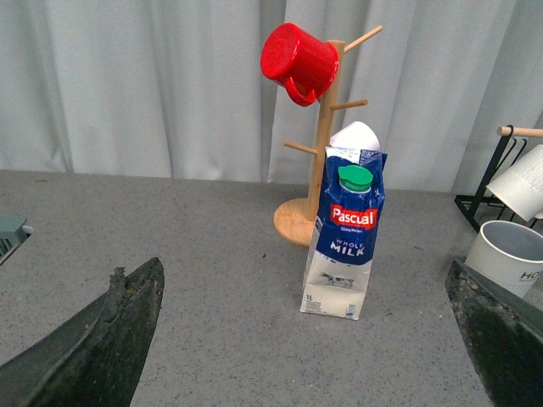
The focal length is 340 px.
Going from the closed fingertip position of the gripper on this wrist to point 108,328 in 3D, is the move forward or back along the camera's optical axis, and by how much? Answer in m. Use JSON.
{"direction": "back", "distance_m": 0.031}

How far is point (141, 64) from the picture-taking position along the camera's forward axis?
0.576m

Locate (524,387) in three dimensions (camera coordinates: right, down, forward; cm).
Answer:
(5.5, 3.8, 7.3)

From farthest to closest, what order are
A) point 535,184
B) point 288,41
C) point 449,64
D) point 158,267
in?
1. point 449,64
2. point 535,184
3. point 288,41
4. point 158,267

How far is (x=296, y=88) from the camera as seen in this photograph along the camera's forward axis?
1.275 feet

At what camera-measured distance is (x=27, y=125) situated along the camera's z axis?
0.644 metres

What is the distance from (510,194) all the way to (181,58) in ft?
1.894

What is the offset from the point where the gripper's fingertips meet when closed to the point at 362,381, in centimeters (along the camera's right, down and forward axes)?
(8.8, 16.6, 25.9)

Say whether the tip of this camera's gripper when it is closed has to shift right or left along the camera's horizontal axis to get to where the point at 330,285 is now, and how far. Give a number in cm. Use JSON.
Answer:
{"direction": "right", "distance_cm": 5.8}

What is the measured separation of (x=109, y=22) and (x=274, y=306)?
1.685 feet

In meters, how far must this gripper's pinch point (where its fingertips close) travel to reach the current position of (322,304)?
0.333

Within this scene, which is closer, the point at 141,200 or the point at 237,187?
the point at 141,200

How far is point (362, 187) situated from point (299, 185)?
37.5 cm

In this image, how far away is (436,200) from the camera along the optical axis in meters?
0.685

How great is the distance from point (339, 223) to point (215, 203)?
344 millimetres

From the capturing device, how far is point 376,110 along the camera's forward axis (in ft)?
1.988

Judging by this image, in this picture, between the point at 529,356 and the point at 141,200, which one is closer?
the point at 529,356

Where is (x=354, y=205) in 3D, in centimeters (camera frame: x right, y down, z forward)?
(8.1, -0.4, 33.0)

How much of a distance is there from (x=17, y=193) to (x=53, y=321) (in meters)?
0.346

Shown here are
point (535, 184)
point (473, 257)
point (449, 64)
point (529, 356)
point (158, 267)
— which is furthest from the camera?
point (449, 64)

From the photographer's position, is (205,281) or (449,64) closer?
(205,281)

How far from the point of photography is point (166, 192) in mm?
648

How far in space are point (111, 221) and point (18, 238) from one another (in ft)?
0.438

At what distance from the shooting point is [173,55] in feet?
1.902

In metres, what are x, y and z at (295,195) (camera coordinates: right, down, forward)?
(0.048, -0.027, 0.667)

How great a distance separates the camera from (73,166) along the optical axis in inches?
27.30

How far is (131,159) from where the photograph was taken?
0.678 m
